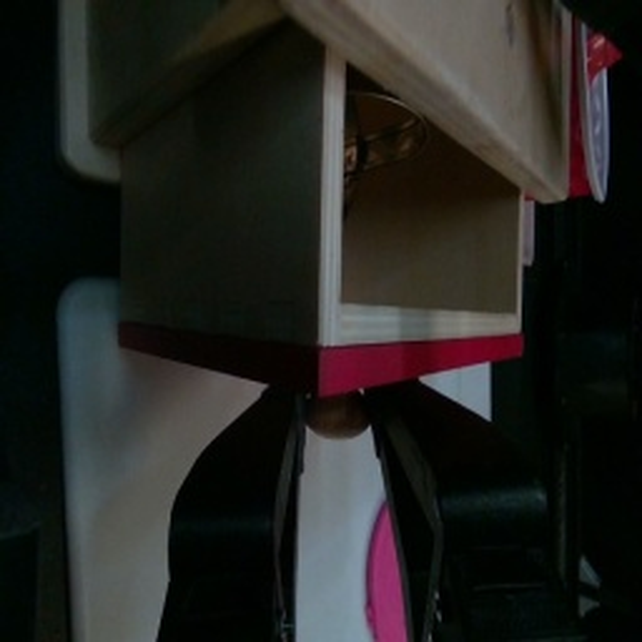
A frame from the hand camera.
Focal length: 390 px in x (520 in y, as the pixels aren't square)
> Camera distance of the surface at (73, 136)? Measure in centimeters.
Roughly 11.6 centimeters.
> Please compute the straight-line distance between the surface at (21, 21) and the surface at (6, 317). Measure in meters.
Just about 0.064 meters.
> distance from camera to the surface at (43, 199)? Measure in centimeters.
It's about 11.6 centimeters away.
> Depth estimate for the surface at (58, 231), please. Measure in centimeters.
That's 11.9 centimeters.
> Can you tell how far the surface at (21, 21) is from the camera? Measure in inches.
Looks like 4.4 inches.
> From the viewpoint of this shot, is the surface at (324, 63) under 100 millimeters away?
yes
